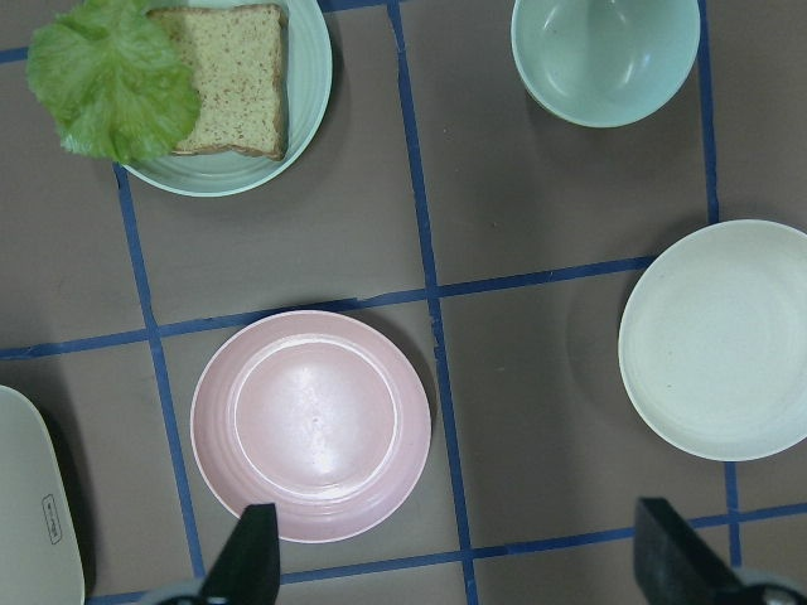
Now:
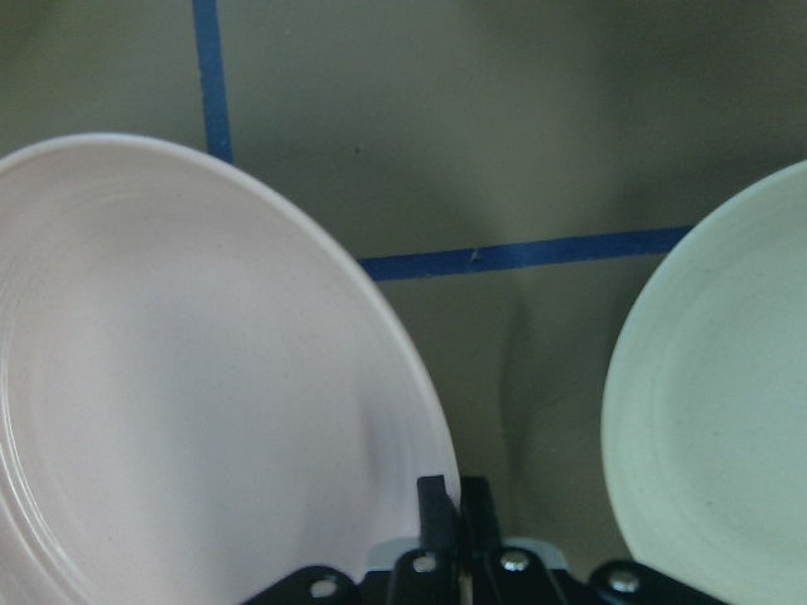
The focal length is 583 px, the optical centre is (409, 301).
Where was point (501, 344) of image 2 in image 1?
[566, 316]
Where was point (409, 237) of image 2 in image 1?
[519, 266]
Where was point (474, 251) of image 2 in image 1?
[551, 272]
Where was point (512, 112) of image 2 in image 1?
[567, 204]
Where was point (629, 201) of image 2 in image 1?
[624, 243]
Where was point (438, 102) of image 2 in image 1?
[531, 200]
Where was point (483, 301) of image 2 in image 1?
[556, 296]
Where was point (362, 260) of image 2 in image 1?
[497, 279]
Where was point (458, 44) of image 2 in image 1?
[540, 172]
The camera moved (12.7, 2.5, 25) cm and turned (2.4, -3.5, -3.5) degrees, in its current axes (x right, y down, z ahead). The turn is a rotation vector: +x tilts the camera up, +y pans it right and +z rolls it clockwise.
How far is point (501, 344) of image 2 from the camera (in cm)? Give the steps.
Match in image 1: (566, 316)
Lens distortion: small
Without the rotation = (566, 316) rotated by (-2.4, 3.5, 3.5) degrees = (603, 352)
Shift in x = 603 - 501 = 102 px
Pixels from centre = 603 - 409 = 194 px
Depth = (focal length * move right - pixels from centre * move ahead) / shift = (583 * 12.7 - 194 * 25) / 102 = (7404.1 - 4850) / 102 = 2554.1 / 102 = 25.0 cm
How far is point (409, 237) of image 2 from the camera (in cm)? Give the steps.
Match in image 1: (519, 266)
Lens distortion: small
Without the rotation = (519, 266) rotated by (-2.4, 3.5, 3.5) degrees = (557, 298)
Shift in x = 557 - 409 = 148 px
Pixels from centre = 557 - 409 = 148 px
Depth = (focal length * move right - pixels from centre * move ahead) / shift = (583 * 12.7 - 148 * 25) / 148 = (7404.1 - 3700) / 148 = 3704.1 / 148 = 25.0 cm
